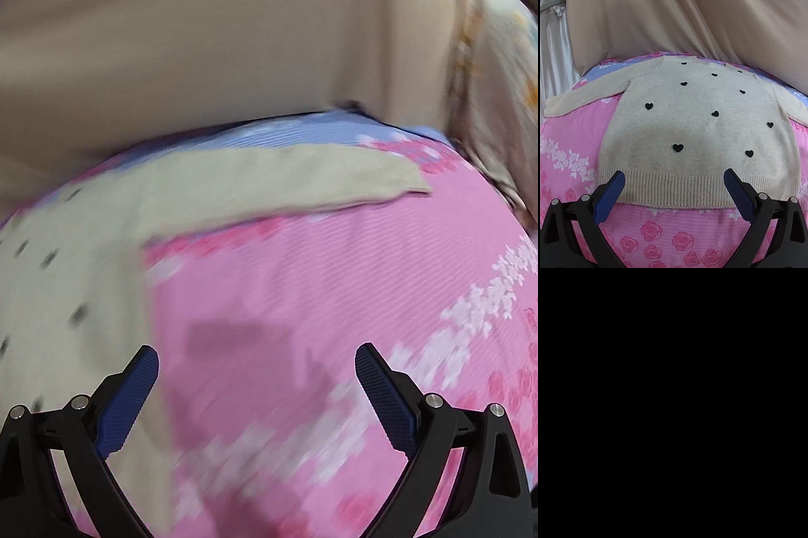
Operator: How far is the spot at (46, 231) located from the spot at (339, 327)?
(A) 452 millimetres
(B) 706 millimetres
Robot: (A)
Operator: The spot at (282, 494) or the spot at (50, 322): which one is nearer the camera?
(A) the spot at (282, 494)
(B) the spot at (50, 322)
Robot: (A)
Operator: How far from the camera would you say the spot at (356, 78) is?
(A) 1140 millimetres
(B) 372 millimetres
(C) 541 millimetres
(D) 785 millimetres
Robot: (B)
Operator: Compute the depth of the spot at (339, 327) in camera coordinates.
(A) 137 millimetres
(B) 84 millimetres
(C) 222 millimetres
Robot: (C)
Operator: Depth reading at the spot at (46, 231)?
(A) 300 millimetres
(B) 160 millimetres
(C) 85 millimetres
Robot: (A)
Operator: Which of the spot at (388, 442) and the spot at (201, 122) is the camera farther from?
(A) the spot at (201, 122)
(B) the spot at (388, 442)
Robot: (A)
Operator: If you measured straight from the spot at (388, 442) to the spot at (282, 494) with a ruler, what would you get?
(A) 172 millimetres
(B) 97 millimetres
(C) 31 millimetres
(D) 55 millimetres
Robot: (B)
